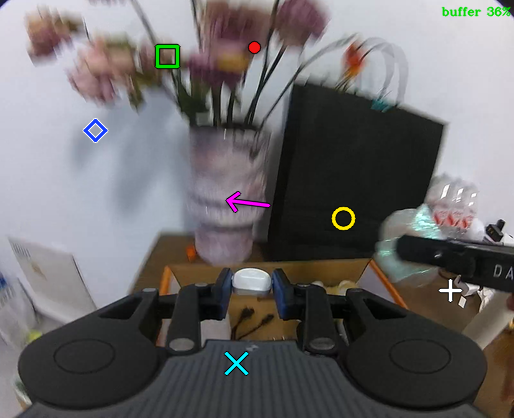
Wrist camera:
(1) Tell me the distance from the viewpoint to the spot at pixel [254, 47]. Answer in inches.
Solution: 7.4 inches.
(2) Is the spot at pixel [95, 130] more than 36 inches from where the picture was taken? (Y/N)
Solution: N.
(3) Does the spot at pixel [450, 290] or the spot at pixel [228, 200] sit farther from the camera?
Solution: Probably the spot at pixel [450, 290].
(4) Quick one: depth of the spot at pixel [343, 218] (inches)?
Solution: I'd estimate 14.8 inches.
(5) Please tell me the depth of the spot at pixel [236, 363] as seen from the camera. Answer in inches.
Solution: Roughly 2.0 inches.
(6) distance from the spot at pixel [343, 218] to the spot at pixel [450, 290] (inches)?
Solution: Roughly 13.8 inches.
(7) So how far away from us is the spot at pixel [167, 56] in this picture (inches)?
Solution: 9.6 inches or so.
